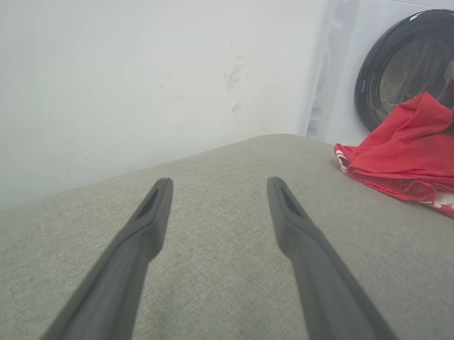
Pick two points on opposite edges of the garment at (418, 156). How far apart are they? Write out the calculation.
True size ≈ 13.5 cm
Opposite edges: (402, 199), (439, 102)
Size in pixels = sqrt((439 - 402)^2 + (199 - 102)^2) = 104 px
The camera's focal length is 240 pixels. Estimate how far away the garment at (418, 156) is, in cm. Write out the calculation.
Depth = focal length * true size / size in pixels = 240 * 13.5 / 104 = 31.2 cm
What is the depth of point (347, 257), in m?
0.219
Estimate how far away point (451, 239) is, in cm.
26.7
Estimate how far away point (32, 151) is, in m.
0.413
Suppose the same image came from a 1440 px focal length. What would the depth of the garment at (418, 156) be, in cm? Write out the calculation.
Depth = focal length * true size / size in pixels = 1440 * 13.5 / 104 = 186.9 cm
